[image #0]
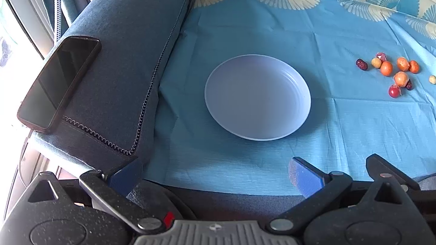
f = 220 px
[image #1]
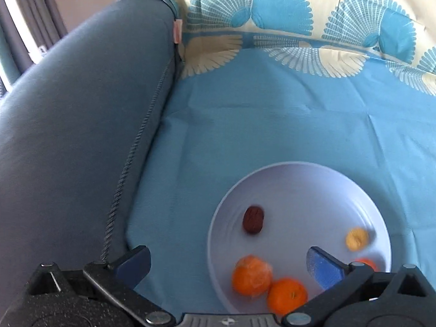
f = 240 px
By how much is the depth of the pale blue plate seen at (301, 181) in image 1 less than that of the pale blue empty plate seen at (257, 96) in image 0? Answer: 151 millimetres
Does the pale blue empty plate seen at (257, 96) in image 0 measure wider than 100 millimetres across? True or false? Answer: true
